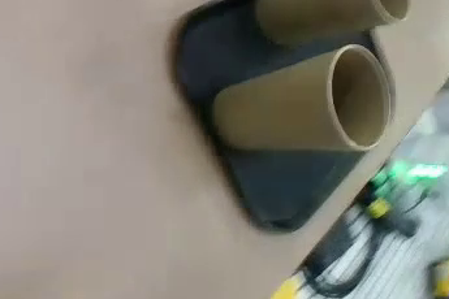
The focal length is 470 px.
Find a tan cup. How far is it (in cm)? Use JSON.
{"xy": [324, 103], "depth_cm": 34.4}
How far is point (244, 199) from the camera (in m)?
0.479
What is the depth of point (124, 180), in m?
0.383
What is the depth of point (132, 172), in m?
0.388
